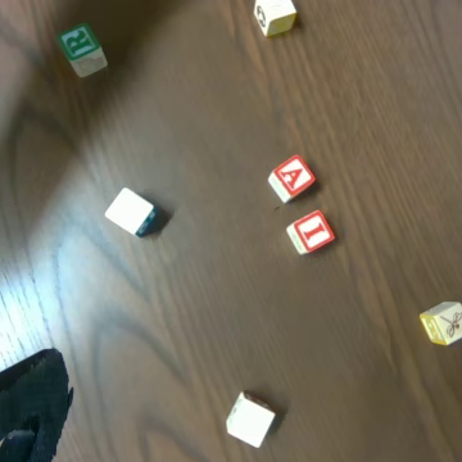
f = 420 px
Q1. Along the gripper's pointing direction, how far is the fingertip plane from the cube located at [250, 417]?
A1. approx. 17.9 cm

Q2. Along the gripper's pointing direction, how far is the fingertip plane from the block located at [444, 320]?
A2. approx. 24.4 cm

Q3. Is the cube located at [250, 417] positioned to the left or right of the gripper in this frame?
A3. left

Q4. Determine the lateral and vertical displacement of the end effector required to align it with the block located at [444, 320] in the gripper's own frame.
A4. 16.6 cm to the right, 16.5 cm down

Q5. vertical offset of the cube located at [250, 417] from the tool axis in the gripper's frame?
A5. 21.7 cm down

